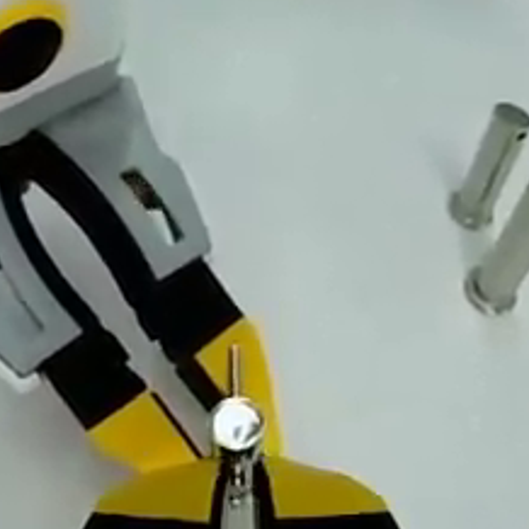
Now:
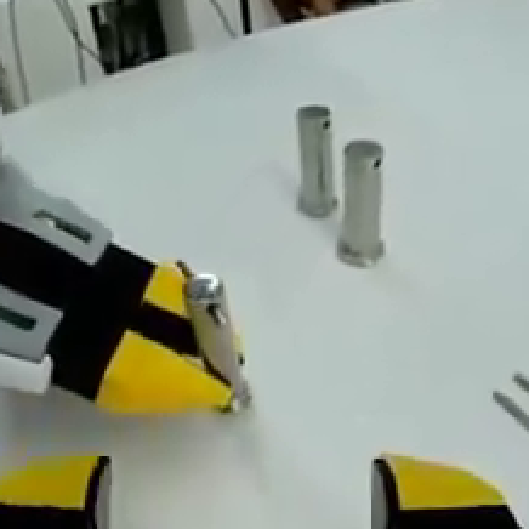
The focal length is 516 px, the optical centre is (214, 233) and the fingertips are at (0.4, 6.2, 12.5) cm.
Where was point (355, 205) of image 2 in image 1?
[510, 247]
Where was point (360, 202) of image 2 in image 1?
[517, 248]
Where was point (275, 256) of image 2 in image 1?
[403, 259]
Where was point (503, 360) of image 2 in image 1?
out of view
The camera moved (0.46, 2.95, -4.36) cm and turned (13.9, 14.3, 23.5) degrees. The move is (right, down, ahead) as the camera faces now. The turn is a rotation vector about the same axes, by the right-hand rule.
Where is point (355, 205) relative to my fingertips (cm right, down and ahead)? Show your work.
Same point in image 1: (510, 247)
Lens distortion: too large to triangulate
Depth ~ 25.0 cm
Right of the camera ~ 7.0 cm
Down from the camera ~ -1.4 cm
Offset = (right, down, depth) - fingertips = (7.0, -1.4, 25.0) - (0.4, 6.2, 12.5) = (6.6, -7.6, 12.5) cm
Between the fingers? no
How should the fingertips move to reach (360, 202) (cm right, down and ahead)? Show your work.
Same point in image 1: (517, 248)
Lens distortion: too large to triangulate
Depth ~ 24.7 cm
Right of the camera ~ 7.2 cm
Down from the camera ~ -1.5 cm
Offset = (right, down, depth) - fingertips = (7.2, -1.5, 24.7) - (0.4, 6.2, 12.5) = (6.8, -7.7, 12.2) cm
Between the fingers? no
